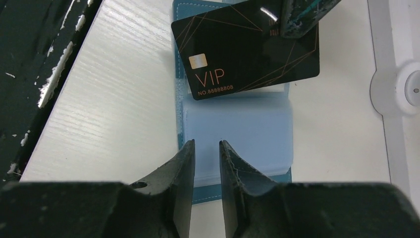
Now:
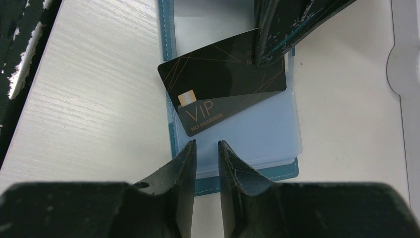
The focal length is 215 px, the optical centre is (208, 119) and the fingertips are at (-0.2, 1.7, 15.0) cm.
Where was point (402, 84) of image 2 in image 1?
[384, 104]
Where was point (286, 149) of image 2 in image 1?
[280, 158]
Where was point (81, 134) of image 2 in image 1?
[99, 141]
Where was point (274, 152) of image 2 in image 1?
[270, 162]
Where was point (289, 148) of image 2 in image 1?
[283, 157]
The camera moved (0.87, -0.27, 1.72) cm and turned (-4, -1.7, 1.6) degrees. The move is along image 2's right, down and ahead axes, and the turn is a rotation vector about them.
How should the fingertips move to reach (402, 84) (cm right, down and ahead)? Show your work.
In image 1: (384, 104)
Lens distortion: small
Corrected for the turn = (384, 104) rotated by (4, 1.7, -1.6) degrees = (396, 83)
Disparity in x = 396 - 402 = -6 px, too small to triangulate
Depth ≈ 20.5 cm
Right of the camera ≈ 18.7 cm
Down from the camera ≈ -3.5 cm
From the fingertips = (right, down, depth) - fingertips = (18.7, -3.5, 20.5) - (-0.2, 1.7, 15.0) = (18.9, -5.2, 5.5) cm
Would the fingertips close on that exact spot? no
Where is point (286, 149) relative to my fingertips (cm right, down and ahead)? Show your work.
In image 1: (280, 158)
Lens distortion: small
Corrected for the turn = (280, 158) rotated by (4, 1.7, -1.6) degrees = (287, 141)
Disparity in y = 141 - 149 = -8 px, too small to triangulate
Depth ≈ 17.1 cm
Right of the camera = (x - centre x) × depth / focal length = (286 - 208) × 17.1 / 215 = 6.2 cm
Down from the camera = (y - centre y) × depth / focal length = (149 - 119) × 17.1 / 215 = 2.4 cm
From the fingertips = (right, down, depth) - fingertips = (6.2, 2.4, 17.1) - (-0.2, 1.7, 15.0) = (6.4, 0.7, 2.1) cm
Would the fingertips close on that exact spot? no
